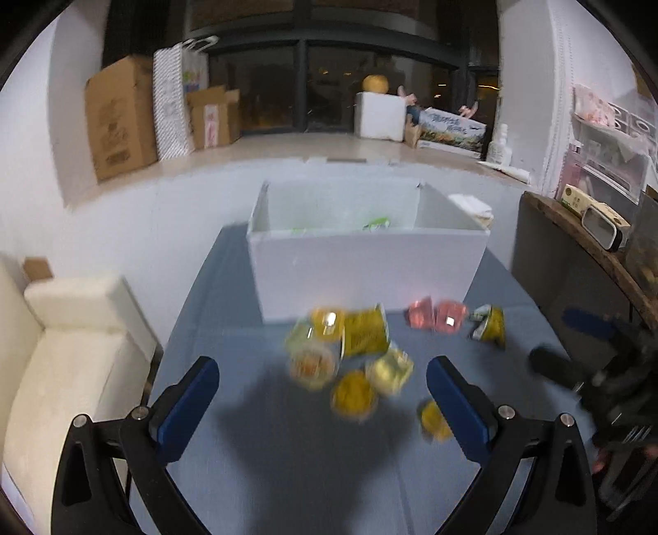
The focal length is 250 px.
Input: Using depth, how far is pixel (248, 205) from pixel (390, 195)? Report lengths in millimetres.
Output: 300 millimetres.
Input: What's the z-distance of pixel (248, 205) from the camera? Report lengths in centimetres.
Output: 51.6 centimetres.
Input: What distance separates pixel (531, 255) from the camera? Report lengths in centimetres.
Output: 71.7 centimetres.
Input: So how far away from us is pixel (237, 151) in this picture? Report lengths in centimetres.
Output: 57.9 centimetres.
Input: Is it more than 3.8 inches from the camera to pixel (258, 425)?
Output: Yes.
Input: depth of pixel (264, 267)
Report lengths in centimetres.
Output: 25.0 centimetres.
